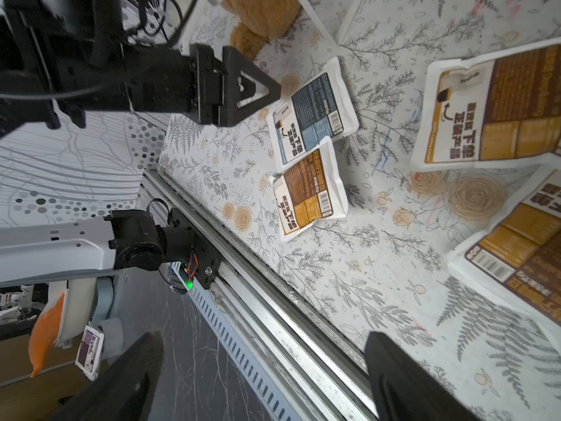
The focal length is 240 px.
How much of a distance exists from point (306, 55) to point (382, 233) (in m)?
0.254

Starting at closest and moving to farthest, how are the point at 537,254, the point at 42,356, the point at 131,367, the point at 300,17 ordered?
the point at 131,367, the point at 537,254, the point at 300,17, the point at 42,356

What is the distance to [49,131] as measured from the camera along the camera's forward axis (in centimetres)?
48.0

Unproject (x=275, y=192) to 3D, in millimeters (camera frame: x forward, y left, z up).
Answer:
(321, 8, 23)

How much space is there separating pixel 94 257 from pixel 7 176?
0.370 metres

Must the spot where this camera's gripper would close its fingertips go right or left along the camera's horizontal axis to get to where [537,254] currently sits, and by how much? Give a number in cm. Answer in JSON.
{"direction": "right", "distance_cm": 18.3}

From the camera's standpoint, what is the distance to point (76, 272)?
1.056 feet

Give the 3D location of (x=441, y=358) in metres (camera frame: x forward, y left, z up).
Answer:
(0.224, -0.145, -0.125)

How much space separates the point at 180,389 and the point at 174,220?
1.059 ft

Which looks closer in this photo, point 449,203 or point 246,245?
point 449,203

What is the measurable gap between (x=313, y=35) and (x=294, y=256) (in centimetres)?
29.0

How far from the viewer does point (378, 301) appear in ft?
0.848

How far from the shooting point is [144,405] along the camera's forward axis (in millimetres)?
79

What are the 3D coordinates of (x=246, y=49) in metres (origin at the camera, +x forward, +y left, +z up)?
(0.390, 0.059, 0.250)

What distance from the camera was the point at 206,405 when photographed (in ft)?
1.342

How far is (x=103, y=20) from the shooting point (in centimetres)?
16.8

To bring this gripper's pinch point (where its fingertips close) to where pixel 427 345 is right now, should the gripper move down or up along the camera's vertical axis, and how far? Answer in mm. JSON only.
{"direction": "down", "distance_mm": 67}

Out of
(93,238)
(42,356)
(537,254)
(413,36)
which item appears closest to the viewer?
(537,254)

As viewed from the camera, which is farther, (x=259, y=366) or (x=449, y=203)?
(x=259, y=366)

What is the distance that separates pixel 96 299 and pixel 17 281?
0.519m

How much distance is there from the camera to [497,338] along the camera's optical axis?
0.204 m

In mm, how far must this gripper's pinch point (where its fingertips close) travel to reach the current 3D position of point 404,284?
200

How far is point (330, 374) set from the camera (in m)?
0.284

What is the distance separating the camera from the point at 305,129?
0.320 metres

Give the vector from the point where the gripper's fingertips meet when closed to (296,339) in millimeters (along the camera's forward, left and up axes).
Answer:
(219, -27, -109)

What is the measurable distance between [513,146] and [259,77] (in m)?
0.226

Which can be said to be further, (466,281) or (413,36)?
(413,36)
